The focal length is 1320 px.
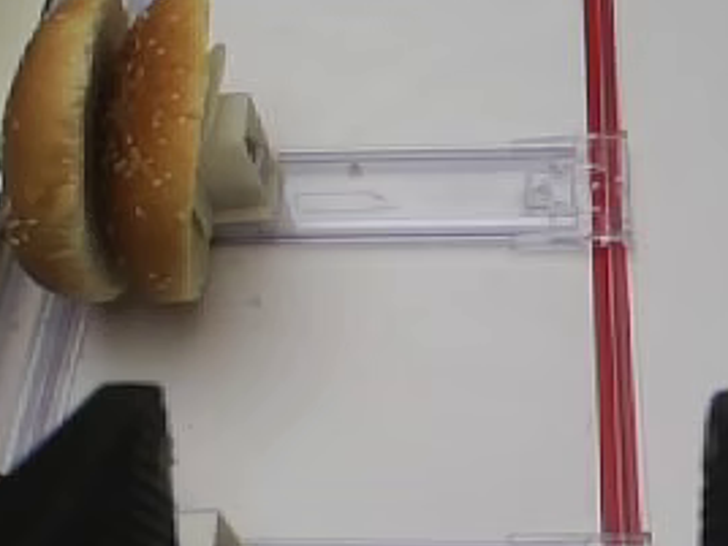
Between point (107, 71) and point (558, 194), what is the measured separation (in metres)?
0.142

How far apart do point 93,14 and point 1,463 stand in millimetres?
128

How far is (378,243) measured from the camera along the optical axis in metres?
0.409

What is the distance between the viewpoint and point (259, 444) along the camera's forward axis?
1.249 feet

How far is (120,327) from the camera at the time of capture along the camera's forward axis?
40.6 cm

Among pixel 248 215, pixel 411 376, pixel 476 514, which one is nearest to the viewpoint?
pixel 476 514

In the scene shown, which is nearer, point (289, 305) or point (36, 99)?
point (36, 99)

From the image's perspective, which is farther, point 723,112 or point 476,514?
point 723,112

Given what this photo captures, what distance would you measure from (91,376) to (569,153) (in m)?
0.160

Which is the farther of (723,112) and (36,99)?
(723,112)

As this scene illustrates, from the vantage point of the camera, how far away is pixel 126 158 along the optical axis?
1.162 ft

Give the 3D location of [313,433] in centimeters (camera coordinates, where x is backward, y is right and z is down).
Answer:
(-38.0, -1.4, 4.4)

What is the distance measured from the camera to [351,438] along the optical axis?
0.377 meters

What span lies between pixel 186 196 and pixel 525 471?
0.385ft

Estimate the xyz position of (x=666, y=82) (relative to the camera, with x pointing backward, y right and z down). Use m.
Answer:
(-0.427, 0.099, -0.062)

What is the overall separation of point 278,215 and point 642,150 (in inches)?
4.60

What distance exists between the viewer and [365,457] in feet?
1.226

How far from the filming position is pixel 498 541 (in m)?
0.356

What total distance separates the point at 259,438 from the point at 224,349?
3.1cm

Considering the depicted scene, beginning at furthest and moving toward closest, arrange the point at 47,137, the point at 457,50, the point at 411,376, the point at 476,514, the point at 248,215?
1. the point at 457,50
2. the point at 248,215
3. the point at 411,376
4. the point at 476,514
5. the point at 47,137

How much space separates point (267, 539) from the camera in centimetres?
36.6

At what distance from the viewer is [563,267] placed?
1.299 feet

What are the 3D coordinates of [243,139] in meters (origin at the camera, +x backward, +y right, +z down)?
(-0.386, -0.035, -0.039)
